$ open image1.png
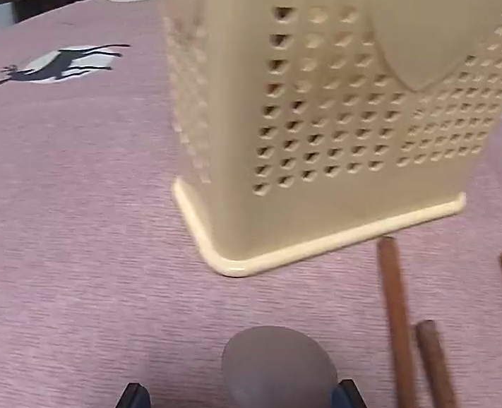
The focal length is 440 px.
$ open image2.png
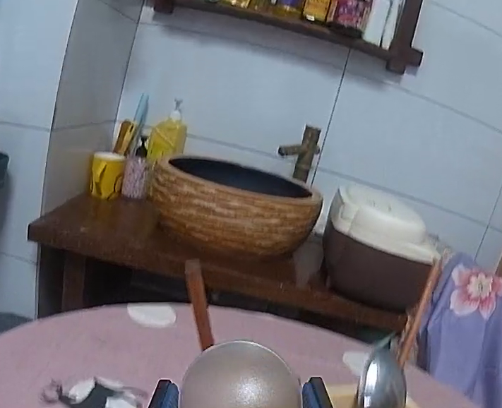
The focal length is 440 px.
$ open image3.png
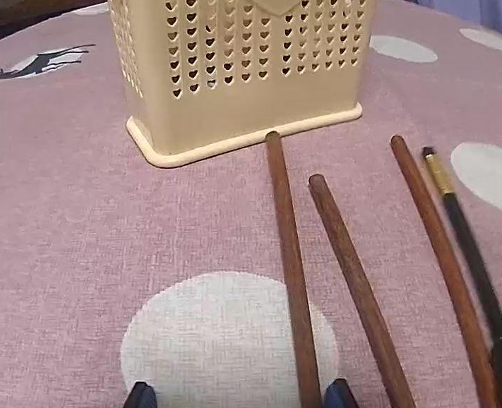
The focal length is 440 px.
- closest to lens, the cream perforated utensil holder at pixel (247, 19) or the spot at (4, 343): spot at (4, 343)
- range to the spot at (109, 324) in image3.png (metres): 0.141
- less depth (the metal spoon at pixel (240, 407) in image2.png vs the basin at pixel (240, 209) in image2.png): metal spoon
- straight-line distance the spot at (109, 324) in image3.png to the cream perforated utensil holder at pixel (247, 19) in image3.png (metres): 0.142
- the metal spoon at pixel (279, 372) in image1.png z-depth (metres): 0.129
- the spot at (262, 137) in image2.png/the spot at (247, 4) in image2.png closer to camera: spot at (247, 4) in image2.png
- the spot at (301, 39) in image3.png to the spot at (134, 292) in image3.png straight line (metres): 0.143
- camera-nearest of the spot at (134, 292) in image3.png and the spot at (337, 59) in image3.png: spot at (134, 292) in image3.png
